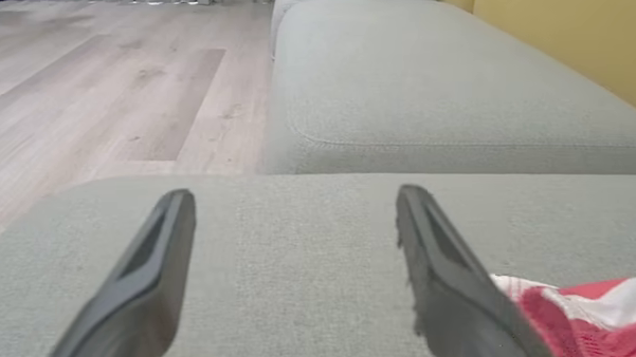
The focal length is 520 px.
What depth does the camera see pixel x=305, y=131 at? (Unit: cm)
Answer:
70.2
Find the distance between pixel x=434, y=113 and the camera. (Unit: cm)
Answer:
71.4
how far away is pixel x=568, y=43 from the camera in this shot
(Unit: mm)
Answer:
1068
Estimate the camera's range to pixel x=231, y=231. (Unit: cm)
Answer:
40.4
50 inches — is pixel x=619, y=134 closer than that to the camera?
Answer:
Yes
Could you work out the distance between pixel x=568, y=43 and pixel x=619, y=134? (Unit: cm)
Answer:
43.4
